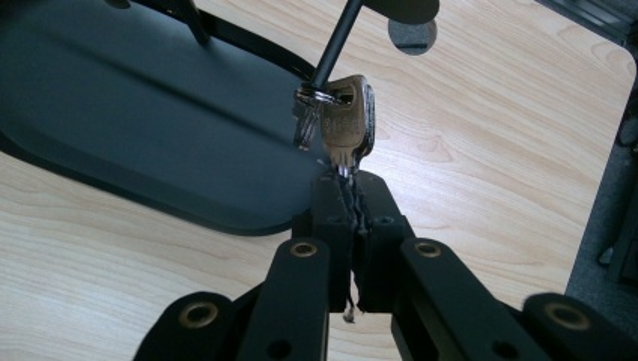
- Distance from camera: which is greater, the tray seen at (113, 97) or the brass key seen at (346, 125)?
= tray
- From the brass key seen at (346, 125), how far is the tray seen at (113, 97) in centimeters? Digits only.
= 23
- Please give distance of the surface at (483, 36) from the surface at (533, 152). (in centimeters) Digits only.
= 13
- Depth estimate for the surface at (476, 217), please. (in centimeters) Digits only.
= 32
